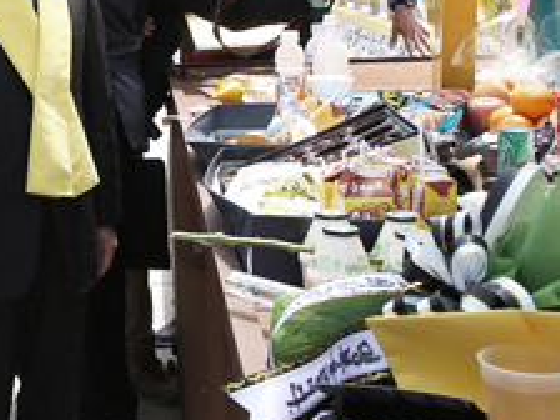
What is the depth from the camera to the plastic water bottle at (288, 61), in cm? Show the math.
Edge pixels: (288, 30), (292, 98)
True span parallel to the image plane ≈ 19.4 cm
Span in the image = sqrt((292 - 288)^2 + (98 - 30)^2) = 68 px
Focal length ≈ 1060 px
Distance from the camera = focal length * true span / span in the image = 1060 * 19.4 / 68 = 302.4 cm
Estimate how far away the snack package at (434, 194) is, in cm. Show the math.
Edge pixels: (429, 170), (429, 218)
True span parallel to the image plane ≈ 7.4 cm
Span in the image = 218 - 170 = 48 px
Distance from the camera = focal length * true span / span in the image = 1060 * 7.4 / 48 = 163.4 cm
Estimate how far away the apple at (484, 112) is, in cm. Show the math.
Edge pixels: (464, 105), (508, 105)
True span parallel to the image plane ≈ 9.7 cm
Span in the image = 508 - 464 = 44 px
Distance from the camera = focal length * true span / span in the image = 1060 * 9.7 / 44 = 233.7 cm
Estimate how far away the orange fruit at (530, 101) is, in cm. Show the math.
Edge pixels: (510, 103), (555, 103)
True span parallel to the image plane ≈ 10.0 cm
Span in the image = 555 - 510 = 45 px
Distance from the camera = focal length * true span / span in the image = 1060 * 10.0 / 45 = 235.6 cm
